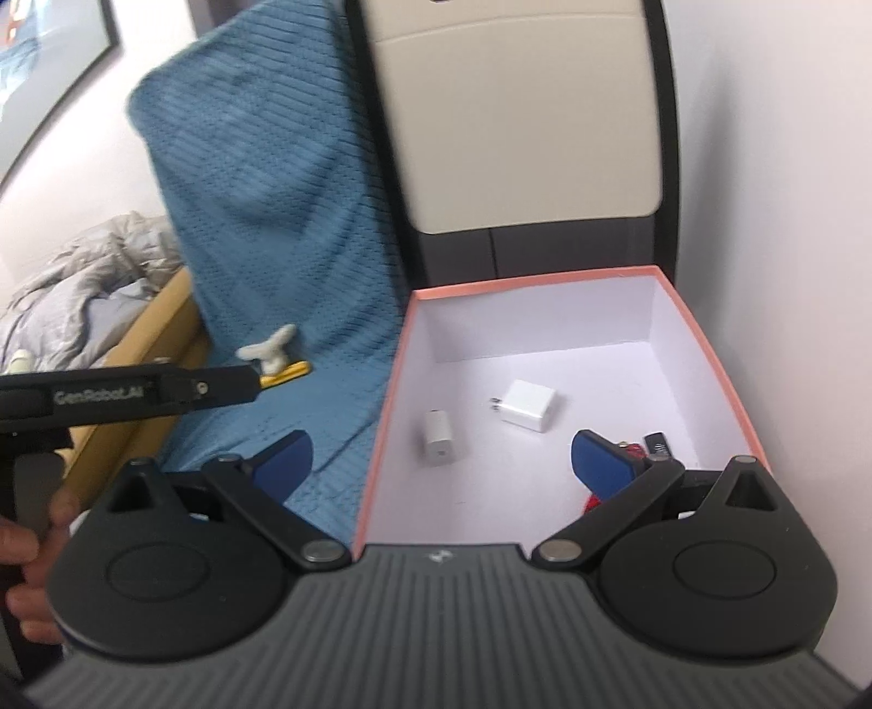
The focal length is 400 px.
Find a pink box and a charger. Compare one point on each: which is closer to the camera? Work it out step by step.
Pink box: at (683, 362), depth ≈ 38.6 cm
Charger: at (527, 405), depth ≈ 43.0 cm
Comparison: 38.6 < 43.0
Closer to the camera: pink box
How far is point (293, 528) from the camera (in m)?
0.061
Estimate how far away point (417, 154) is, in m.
0.413
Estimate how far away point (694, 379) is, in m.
0.359
